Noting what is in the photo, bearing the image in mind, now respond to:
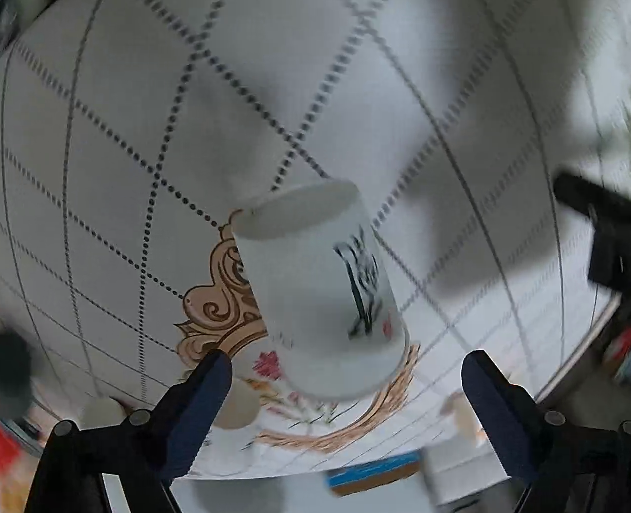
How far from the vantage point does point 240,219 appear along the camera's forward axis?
0.151 m

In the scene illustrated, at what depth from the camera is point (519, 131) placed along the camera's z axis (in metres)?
0.128

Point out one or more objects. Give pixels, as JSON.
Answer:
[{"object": "white paper cup", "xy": [320, 288]}]

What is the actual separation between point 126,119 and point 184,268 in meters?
0.091

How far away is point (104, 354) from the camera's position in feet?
0.717

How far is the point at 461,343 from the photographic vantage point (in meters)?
0.242

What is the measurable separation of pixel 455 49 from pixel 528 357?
339 millimetres

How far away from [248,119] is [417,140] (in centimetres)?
7.8

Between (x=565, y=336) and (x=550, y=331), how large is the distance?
51 millimetres

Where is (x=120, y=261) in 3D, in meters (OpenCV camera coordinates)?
(-0.120, 0.002, 0.162)

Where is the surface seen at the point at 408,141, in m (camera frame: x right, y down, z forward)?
(0.042, -0.055, 0.133)

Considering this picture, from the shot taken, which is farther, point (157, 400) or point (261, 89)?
point (157, 400)

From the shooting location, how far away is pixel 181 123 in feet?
0.392

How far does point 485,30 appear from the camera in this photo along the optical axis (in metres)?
0.096

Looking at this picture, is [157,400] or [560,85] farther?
[157,400]

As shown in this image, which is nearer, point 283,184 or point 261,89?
point 261,89

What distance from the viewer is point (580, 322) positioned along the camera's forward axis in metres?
0.259

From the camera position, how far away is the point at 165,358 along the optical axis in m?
0.223
